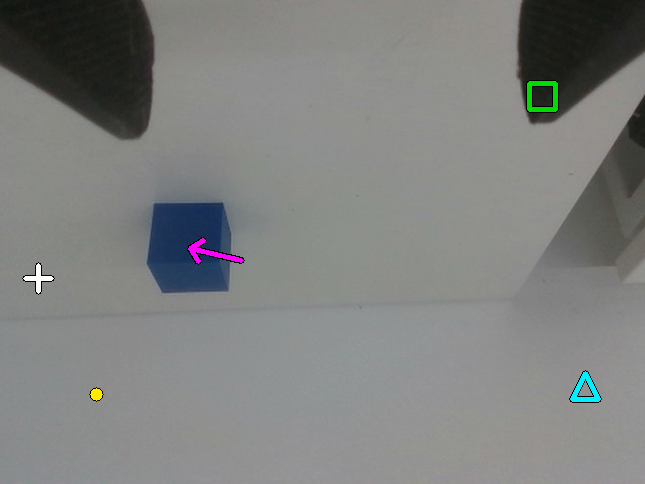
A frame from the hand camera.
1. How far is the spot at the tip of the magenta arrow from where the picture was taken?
About 44.8 cm
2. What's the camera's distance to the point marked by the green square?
About 10.5 cm
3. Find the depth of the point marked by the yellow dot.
About 60.5 cm
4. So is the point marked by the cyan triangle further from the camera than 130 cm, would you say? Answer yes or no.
No
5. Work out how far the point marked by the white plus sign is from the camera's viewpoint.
About 57.0 cm
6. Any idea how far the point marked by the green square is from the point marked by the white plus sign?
About 55.4 cm
